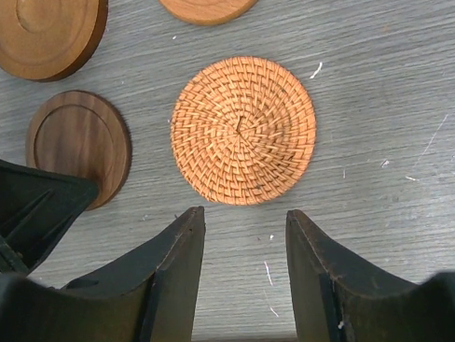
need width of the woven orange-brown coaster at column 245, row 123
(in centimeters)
9.8cm
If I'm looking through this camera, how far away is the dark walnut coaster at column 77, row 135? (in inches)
10.6in
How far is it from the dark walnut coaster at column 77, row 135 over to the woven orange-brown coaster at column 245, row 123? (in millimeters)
128mm
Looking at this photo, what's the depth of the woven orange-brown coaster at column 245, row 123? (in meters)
0.240m
